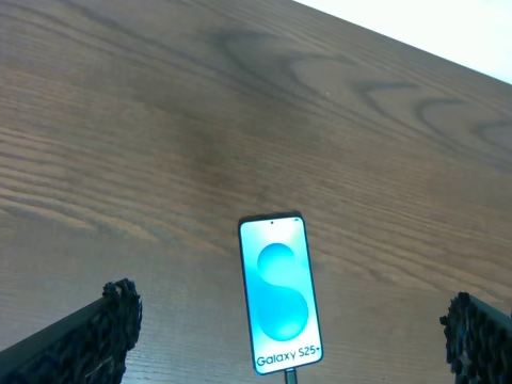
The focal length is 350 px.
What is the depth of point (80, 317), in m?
0.078
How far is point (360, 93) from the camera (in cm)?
47.0
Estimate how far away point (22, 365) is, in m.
0.061
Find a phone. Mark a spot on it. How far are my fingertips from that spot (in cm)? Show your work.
Where the fingertips would meet: at (289, 315), depth ≈ 9.5 cm
Phone: at (286, 342), depth ≈ 35.8 cm
Ahead = object depth − fingertip depth = 35.8 − 9.5 = 26.3 cm
Right of the fingertips ≈ -0.6 cm
Down from the fingertips ≈ 12.2 cm
Straight-line distance = √(ahead² + right² + down²) = √(26.3² + (-0.6)² + 12.2²) = 29.0 cm
